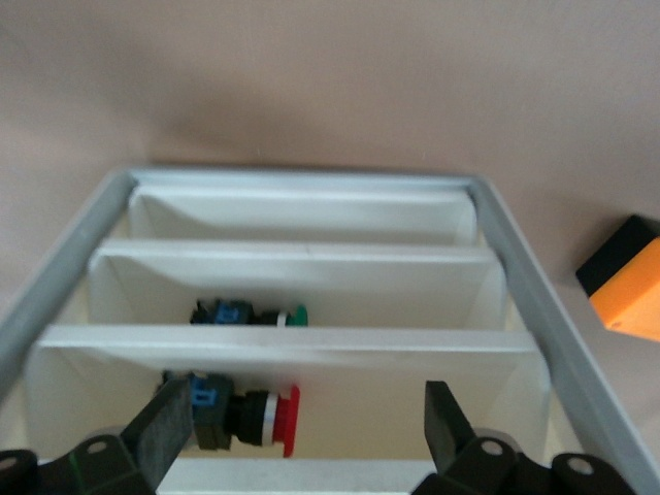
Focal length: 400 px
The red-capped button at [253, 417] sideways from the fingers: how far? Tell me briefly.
Close to 1.3 inches to the left.
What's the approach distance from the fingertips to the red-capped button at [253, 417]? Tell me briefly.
1.8 inches ahead.
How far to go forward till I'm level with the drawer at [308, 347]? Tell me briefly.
About 1.5 inches along the axis.
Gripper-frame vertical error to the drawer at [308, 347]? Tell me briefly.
Shift 0.4 inches up to line up.
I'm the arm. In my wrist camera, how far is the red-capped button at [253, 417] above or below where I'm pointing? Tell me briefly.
Just 1.2 inches down.
